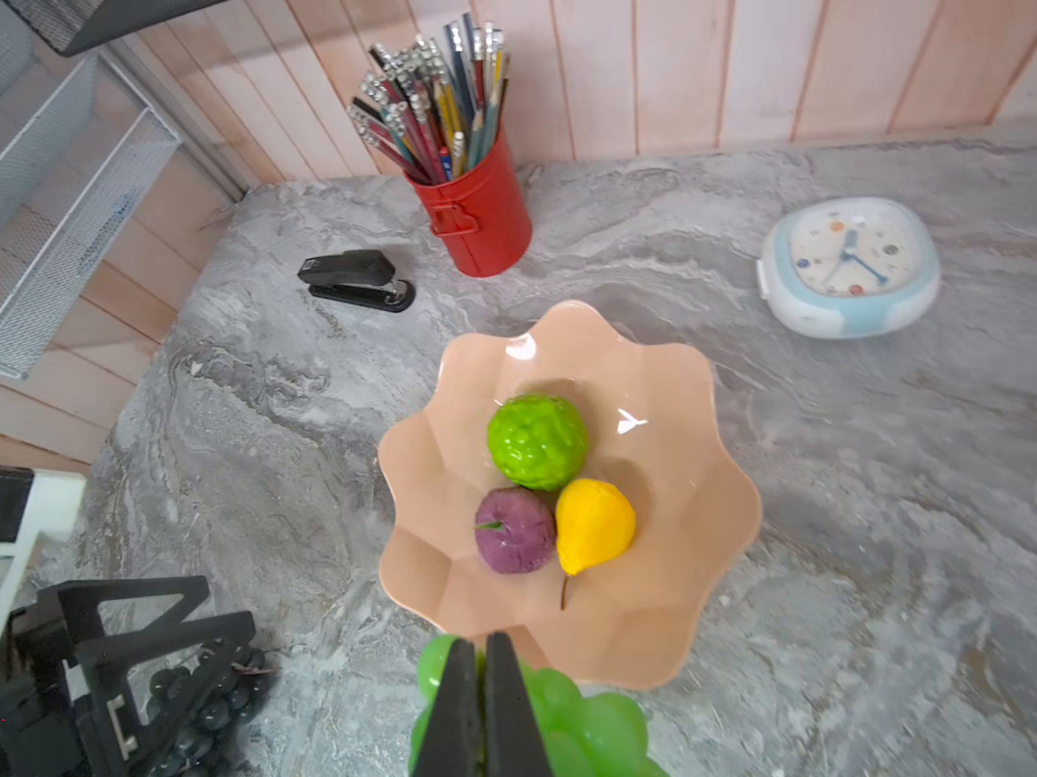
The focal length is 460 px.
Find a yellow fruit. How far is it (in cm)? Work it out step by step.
Position in the image: (596, 515)
Opposite edges: (556, 527), (635, 525)
Size in pixels = √((635 − 556)² + (527 − 525)²) = 79 px
Physical size ≈ 5.0 cm
Depth = focal length × physical size / size in pixels = 460 × 5.0 / 79 = 29.1 cm
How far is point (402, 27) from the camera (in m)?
0.47
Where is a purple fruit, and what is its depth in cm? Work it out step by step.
Position in the image: (515, 518)
Opposite edges: (474, 532), (555, 527)
Size in pixels = √((555 − 474)² + (532 − 527)²) = 81 px
Physical size ≈ 5.5 cm
Depth = focal length × physical size / size in pixels = 460 × 5.5 / 81 = 31.2 cm
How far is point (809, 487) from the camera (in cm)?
30.4
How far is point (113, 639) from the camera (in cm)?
20.8
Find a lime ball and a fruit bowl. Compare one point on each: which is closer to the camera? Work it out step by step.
Lime ball: at (537, 441), depth ≈ 30.8 cm
Fruit bowl: at (620, 637), depth ≈ 27.2 cm
Comparison: 27.2 < 30.8
Closer: fruit bowl
